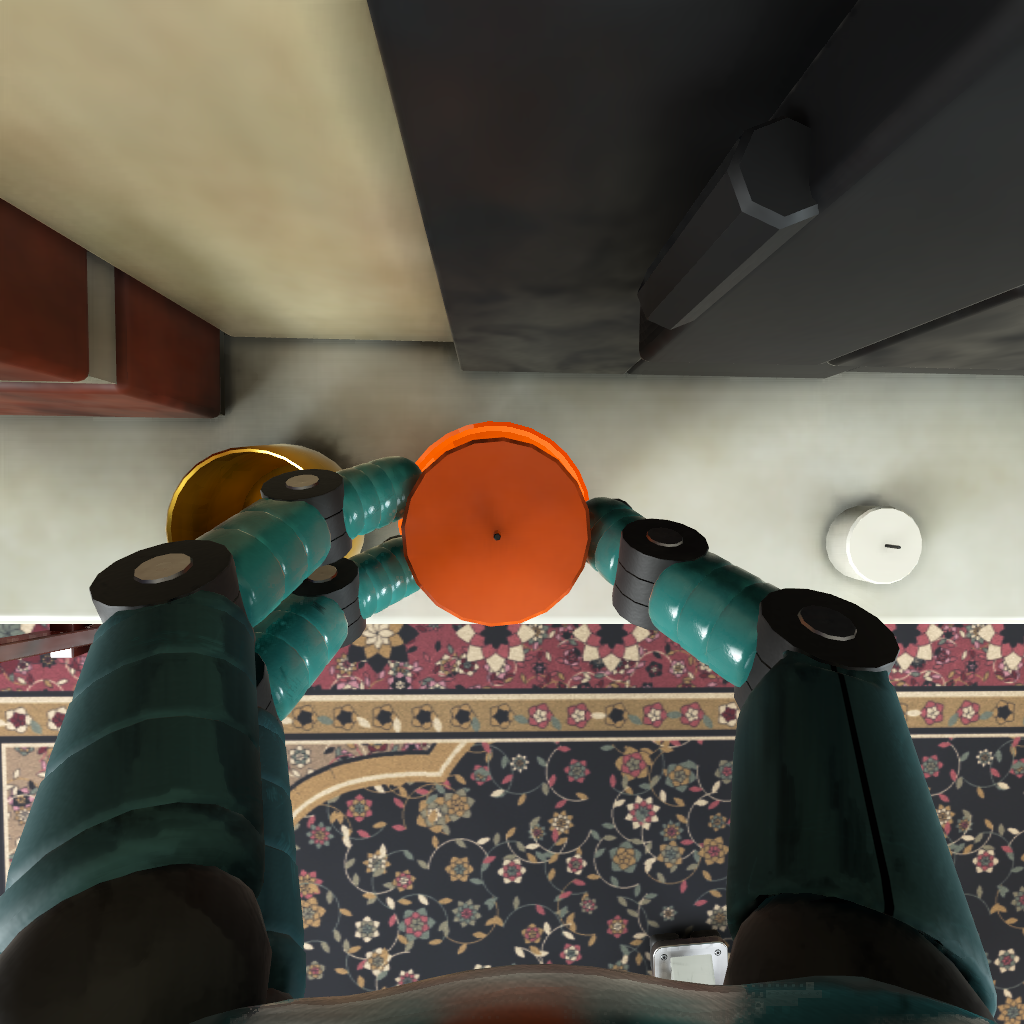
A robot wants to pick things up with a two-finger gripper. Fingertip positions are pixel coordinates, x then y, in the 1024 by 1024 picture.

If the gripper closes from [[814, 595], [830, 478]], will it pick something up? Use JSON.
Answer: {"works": false, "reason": "slips"}

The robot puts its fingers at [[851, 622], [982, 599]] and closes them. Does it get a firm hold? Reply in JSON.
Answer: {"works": false, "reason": "misses"}

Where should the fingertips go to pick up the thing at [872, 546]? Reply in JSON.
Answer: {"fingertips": [[857, 601], [876, 484]]}

